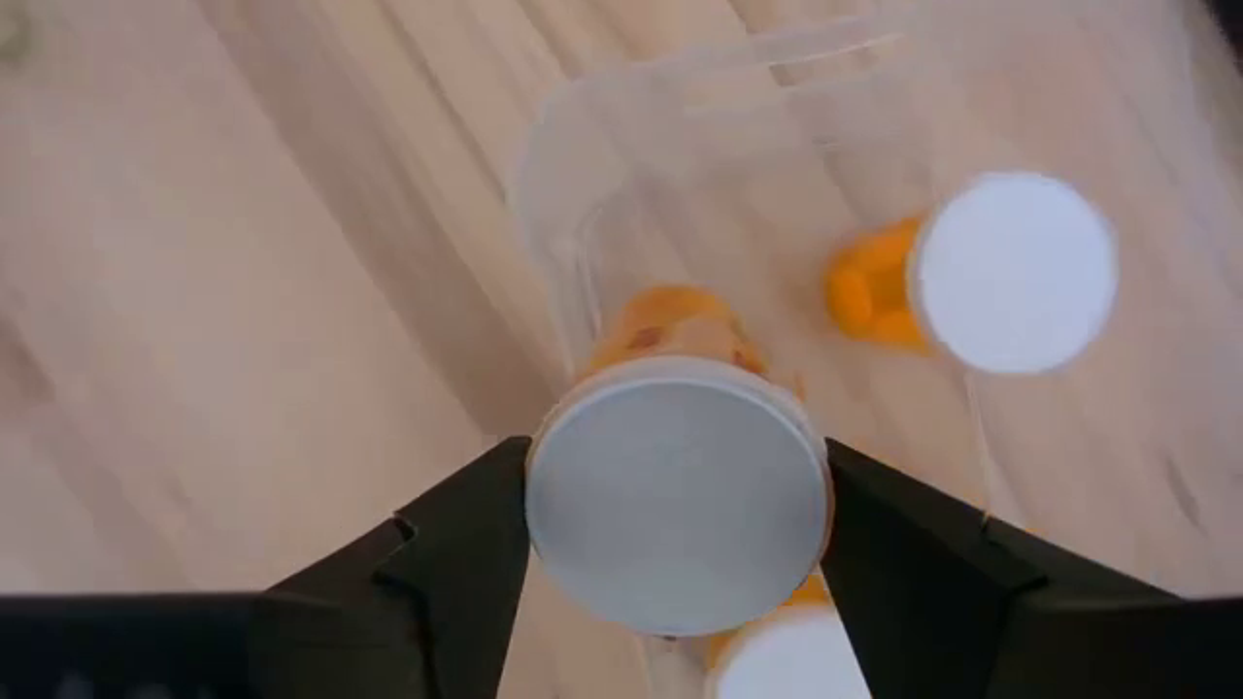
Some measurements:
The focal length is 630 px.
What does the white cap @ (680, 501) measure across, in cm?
It measures about 4.3 cm.

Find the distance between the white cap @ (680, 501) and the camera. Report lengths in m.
Around 0.089 m.

